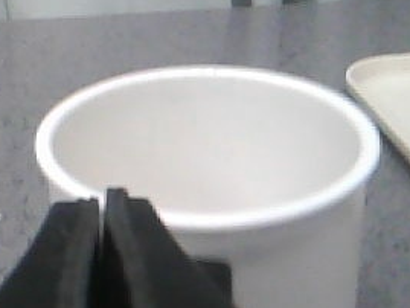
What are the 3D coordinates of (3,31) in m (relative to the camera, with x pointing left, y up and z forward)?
(0.161, 0.098, 0.583)

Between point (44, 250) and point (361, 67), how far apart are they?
0.39 metres

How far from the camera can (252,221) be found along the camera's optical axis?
172 millimetres

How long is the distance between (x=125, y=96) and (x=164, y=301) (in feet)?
0.53

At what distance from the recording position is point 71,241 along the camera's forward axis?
104 mm

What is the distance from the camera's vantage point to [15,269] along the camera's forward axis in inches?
3.72

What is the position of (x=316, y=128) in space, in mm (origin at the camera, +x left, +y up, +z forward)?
(-34, 8, 236)

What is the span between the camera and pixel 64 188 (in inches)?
7.31

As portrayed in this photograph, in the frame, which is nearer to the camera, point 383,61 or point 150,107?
point 150,107

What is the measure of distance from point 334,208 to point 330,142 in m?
0.05

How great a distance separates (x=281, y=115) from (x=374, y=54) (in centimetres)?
28.8

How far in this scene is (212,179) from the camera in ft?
0.86

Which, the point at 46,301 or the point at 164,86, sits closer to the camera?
the point at 46,301

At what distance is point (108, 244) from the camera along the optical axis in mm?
111

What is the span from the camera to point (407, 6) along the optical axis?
61.4cm

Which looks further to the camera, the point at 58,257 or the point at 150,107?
the point at 150,107

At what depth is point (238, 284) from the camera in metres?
0.18
